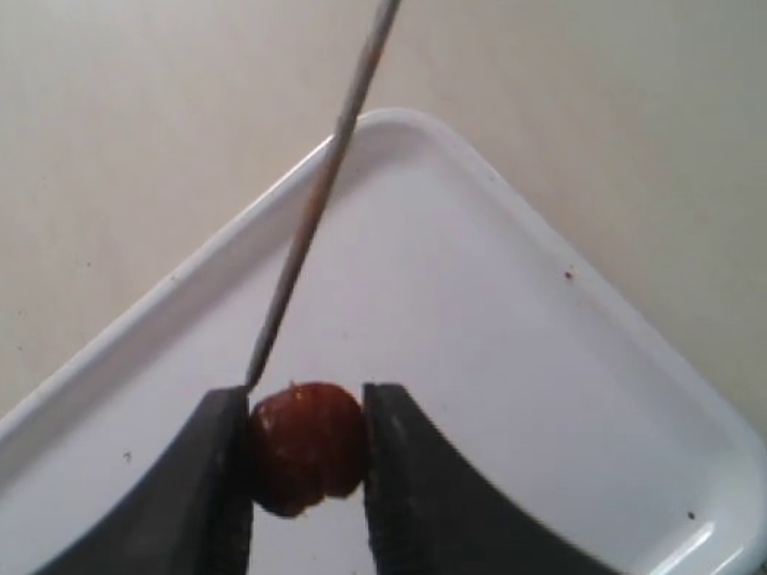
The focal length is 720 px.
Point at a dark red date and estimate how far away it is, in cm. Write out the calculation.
Location: (305, 427)
Edge pixels: (302, 385), (312, 503)
Span in the image = √((312 - 302)² + (503 - 385)²) = 118 px
Actual span ≈ 1.8 cm
Depth = focal length · actual span / span in the image = 720 · 1.8 / 118 = 11.0 cm
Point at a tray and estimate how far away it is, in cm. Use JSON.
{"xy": [439, 288], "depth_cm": 25.9}
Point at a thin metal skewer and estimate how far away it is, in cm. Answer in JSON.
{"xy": [371, 53], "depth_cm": 28.2}
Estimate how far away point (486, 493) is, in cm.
8.3
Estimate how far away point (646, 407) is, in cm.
23.8
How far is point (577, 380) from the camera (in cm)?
24.4
